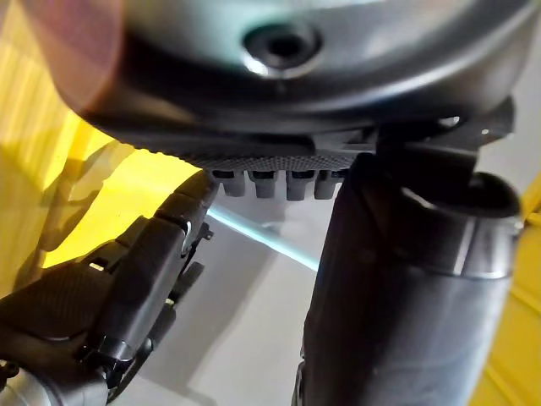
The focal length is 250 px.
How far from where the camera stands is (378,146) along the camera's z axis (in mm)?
60

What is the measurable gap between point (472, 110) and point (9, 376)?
226 mm

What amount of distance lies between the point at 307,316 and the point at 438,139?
0.206 feet

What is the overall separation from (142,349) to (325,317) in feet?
0.552

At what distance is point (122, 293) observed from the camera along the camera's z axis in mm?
166

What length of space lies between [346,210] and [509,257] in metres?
0.033

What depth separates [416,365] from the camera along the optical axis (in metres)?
0.055

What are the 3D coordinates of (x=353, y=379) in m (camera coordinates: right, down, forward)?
(0.017, 0.040, 0.062)

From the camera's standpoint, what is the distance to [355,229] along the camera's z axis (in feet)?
0.200

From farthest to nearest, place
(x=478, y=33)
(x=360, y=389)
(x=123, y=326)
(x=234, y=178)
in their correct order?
(x=123, y=326), (x=234, y=178), (x=360, y=389), (x=478, y=33)

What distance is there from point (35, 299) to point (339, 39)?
8.82 inches

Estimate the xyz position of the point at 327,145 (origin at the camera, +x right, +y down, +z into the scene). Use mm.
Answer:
(11, -18, 63)

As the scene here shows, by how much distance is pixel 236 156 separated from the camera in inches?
2.91

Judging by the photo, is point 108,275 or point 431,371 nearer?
point 431,371

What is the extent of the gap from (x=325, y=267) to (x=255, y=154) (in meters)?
0.038

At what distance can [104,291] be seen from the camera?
180 millimetres

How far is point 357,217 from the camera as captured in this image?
6.0 centimetres

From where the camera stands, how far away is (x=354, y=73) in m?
0.045

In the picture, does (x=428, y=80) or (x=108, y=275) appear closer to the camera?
(x=428, y=80)

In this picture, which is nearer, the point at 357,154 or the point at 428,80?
the point at 428,80

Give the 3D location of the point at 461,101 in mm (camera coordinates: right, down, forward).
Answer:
(34, -22, 47)

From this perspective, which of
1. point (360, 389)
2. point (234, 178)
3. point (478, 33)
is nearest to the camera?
point (478, 33)

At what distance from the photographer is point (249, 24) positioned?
4.2cm
